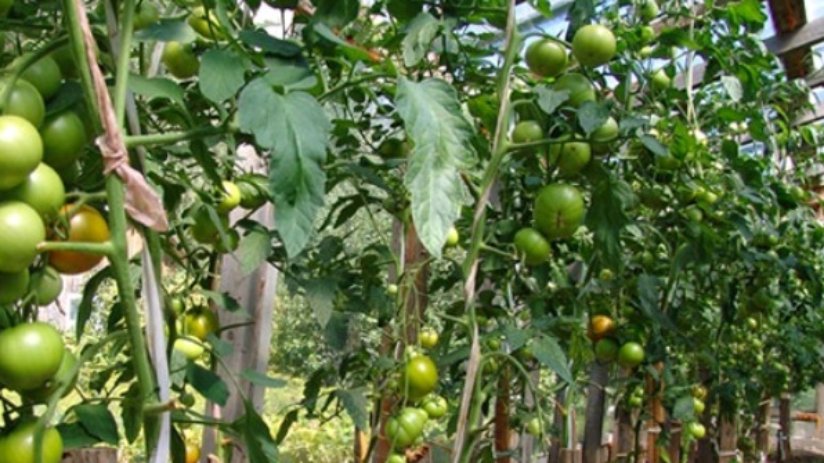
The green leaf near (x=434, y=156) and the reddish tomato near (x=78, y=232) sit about 34.6 centimetres from each other.
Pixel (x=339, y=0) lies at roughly 109.9 centimetres from the camera.
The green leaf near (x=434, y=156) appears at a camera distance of 107.7 centimetres.
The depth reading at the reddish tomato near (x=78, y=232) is 102.9 centimetres.
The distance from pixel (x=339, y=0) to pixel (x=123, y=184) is 30.9 centimetres.
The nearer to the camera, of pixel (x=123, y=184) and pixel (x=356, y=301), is pixel (x=123, y=184).
